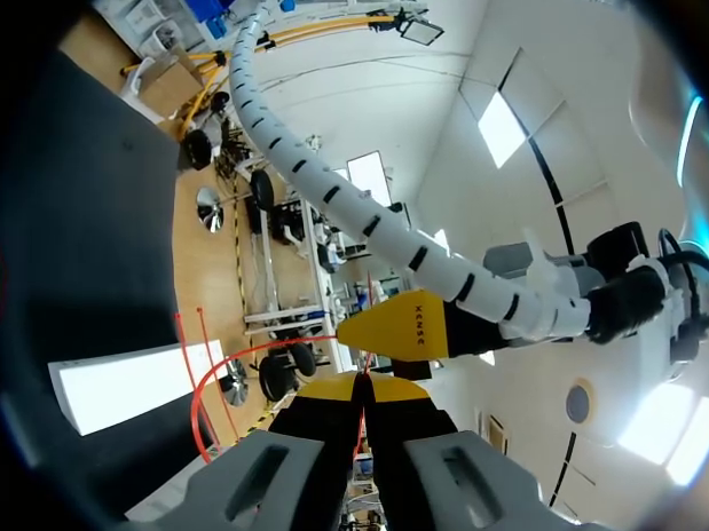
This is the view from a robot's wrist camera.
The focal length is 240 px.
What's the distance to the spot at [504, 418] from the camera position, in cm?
Approx. 252.0 centimetres.
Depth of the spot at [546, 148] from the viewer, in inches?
Approx. 48.5 inches.
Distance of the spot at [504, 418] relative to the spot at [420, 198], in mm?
Approx. 4797 millimetres.
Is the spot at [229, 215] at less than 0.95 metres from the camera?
No.
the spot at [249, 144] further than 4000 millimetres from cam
No.
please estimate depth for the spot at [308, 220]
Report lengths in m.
Approx. 1.884 metres.
